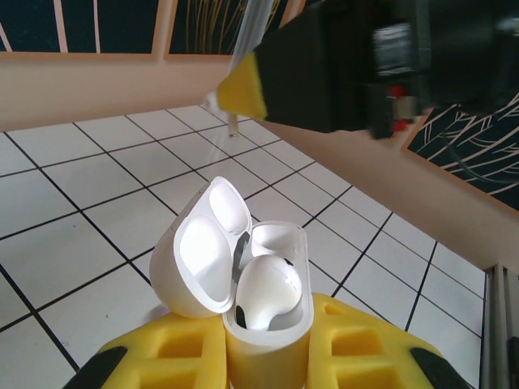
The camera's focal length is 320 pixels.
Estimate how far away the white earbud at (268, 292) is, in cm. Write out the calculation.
Physical size ~ 1.5 cm
Edges: (237, 291), (301, 294)
Size in the image = sqrt((301 - 237)**2 + (294 - 291)**2) = 64 px
Depth = focal length * physical size / size in the image = 320 * 1.5 / 64 = 7.5 cm
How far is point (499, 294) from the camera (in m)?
0.564
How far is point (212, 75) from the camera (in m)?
0.782
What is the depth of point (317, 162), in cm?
73.7
